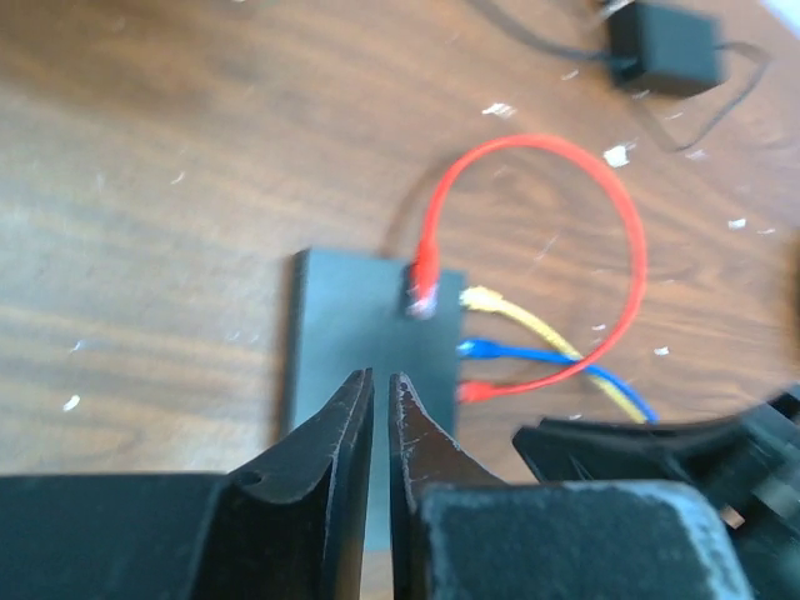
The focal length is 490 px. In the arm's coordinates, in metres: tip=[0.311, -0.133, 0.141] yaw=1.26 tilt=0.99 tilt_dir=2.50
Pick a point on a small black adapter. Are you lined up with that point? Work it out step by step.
Small black adapter: at (665, 46)
Going straight down, the gripper lands at: (290, 366)
Offset right in the picture ≈ 0.286 m
Offset up in the picture ≈ 0.244 m
Picture right, in the arm's axes = (cos(yaw), sin(yaw)) = (cos(1.26), sin(1.26)) = (0.306, 0.952)
Picture up, in the arm's axes = (-sin(yaw), cos(yaw)) = (-0.952, 0.306)
Move = offset right · picture right + offset up · picture up = 0.286 · (0.306, 0.952) + 0.244 · (-0.952, 0.306) = (-0.145, 0.347) m
Target = tip + move = (0.311, -0.133) + (-0.145, 0.347) = (0.166, 0.214) m
Distance to move = √((-0.145)² + 0.347²) = 0.376 m
Lined up (within 0.02 m)? 0.376 ≥ 0.02, so no
